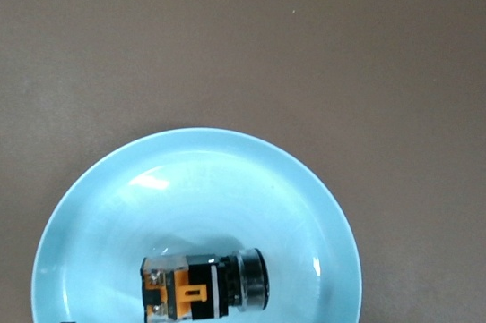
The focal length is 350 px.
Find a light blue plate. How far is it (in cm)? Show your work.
Pixel: (192, 191)
Endpoints: (33, 275), (360, 275)
Span in pixels = 360 - 33 = 327 px
Physical span ~ 18.5 cm
Depth = focal length * physical span / span in pixels = 350 * 18.5 / 327 = 19.8 cm
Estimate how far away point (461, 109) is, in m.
0.22
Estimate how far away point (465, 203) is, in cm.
22.3
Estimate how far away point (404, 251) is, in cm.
22.2
